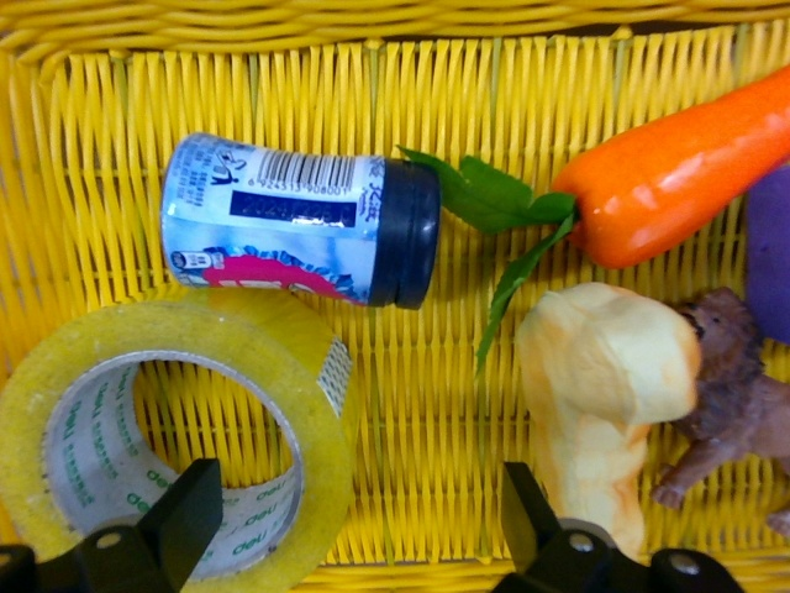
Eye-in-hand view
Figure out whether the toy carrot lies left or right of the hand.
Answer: right
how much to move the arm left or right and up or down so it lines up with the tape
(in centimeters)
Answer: left by 8.4, up by 0.1
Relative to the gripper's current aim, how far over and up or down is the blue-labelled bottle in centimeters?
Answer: left by 1.6, up by 8.4
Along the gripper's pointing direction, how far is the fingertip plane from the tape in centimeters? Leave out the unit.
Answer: 3.9
